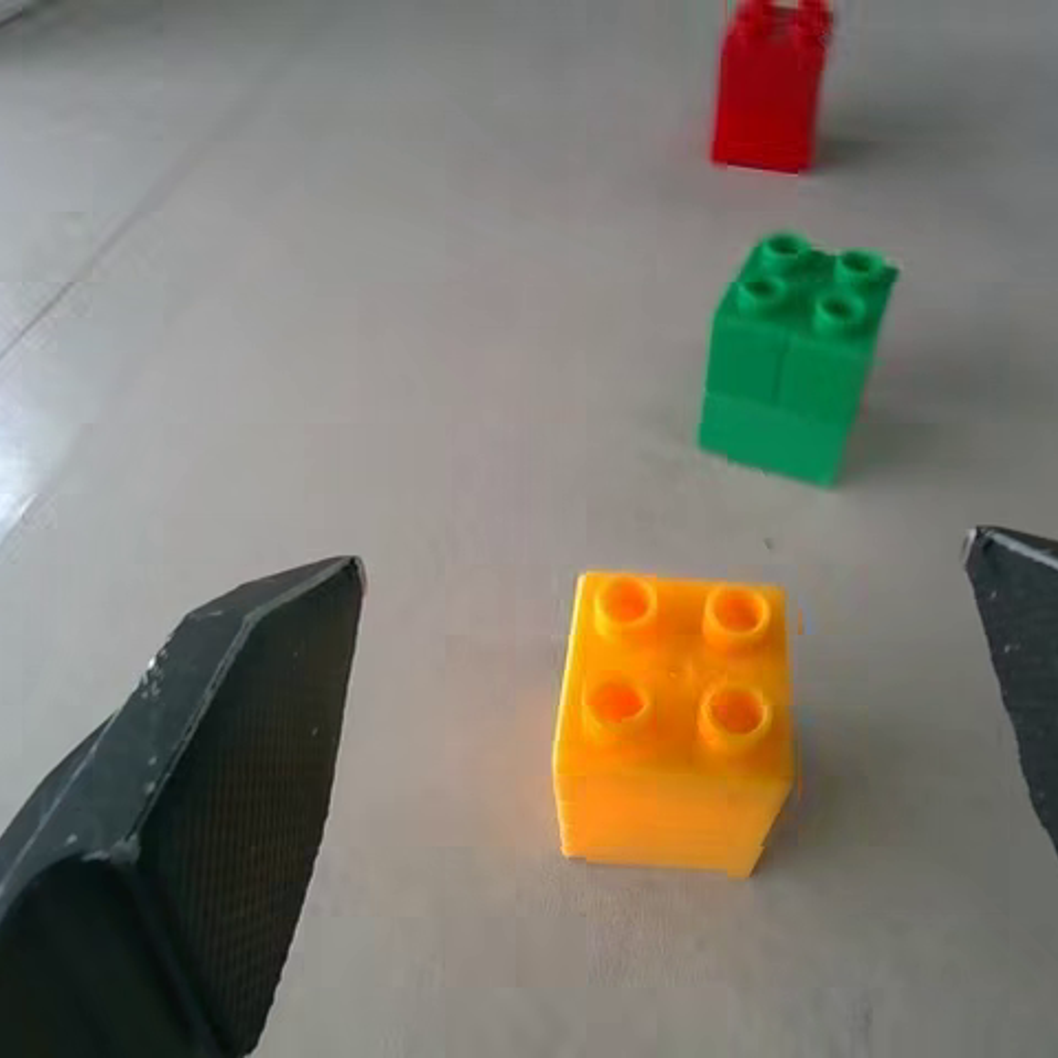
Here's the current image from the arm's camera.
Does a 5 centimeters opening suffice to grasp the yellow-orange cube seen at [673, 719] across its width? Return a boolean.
True
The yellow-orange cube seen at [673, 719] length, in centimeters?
It's about 4 centimeters long.
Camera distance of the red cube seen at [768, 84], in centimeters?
I'd say 25 centimeters.
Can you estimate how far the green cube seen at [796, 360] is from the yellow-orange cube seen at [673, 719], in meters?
0.09 meters or so.
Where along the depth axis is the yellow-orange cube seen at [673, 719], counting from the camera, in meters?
Somewhere near 0.11 meters.
